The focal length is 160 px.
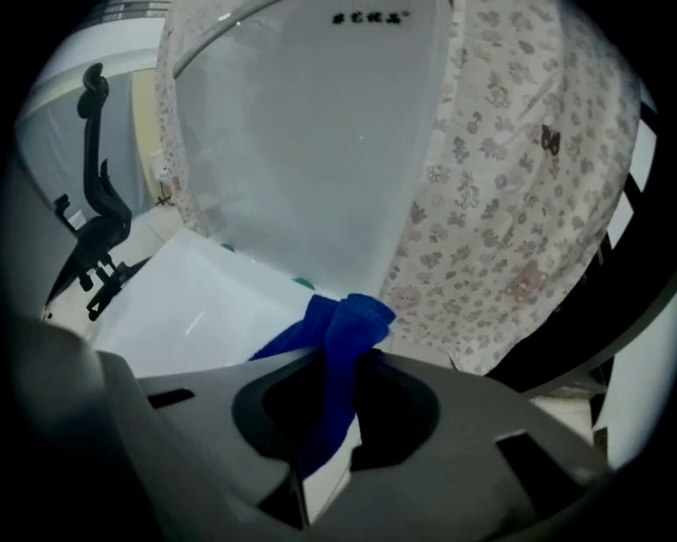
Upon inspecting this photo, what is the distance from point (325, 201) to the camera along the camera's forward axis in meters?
0.13

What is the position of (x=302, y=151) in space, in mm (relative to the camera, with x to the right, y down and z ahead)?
(-31, -94, 111)

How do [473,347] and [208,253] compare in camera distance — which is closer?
[208,253]

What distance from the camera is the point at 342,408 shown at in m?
0.09

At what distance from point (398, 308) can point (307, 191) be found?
0.43 metres

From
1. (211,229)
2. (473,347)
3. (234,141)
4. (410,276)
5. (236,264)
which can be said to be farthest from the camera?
(473,347)

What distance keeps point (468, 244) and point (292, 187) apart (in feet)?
1.15

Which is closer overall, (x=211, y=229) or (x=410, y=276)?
(x=211, y=229)

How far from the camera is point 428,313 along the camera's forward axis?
44.3 centimetres

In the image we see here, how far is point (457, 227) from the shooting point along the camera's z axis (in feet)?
0.90

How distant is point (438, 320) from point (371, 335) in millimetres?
487

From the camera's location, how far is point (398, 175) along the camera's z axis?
0.328 ft

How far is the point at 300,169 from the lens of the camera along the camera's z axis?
4.81 inches

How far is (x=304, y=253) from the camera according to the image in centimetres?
18.5

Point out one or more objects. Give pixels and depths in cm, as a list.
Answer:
- white ceramic toilet tank (318, 139): 10.1 cm

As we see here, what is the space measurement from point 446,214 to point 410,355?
0.49 meters

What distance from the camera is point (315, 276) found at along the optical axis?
20.2 centimetres

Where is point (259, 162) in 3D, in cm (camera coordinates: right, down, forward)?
(-7.8, -10.2, 13.0)
